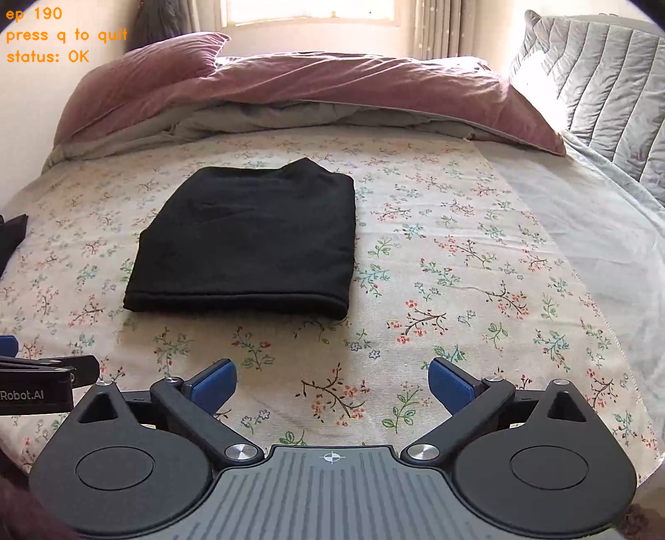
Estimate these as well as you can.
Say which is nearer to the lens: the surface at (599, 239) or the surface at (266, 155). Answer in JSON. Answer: {"answer": "surface at (599, 239)"}
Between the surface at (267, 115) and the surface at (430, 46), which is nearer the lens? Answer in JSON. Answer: {"answer": "surface at (267, 115)"}
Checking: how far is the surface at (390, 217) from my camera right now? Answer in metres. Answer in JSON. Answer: {"answer_m": 0.414}
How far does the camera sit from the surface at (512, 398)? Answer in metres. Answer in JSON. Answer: {"answer_m": 0.075}
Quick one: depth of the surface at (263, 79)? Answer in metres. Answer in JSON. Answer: {"answer_m": 0.655}
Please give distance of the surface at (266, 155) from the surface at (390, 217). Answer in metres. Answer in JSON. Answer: {"answer_m": 0.321}
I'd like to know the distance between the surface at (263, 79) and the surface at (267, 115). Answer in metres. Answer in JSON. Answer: {"answer_m": 0.104}
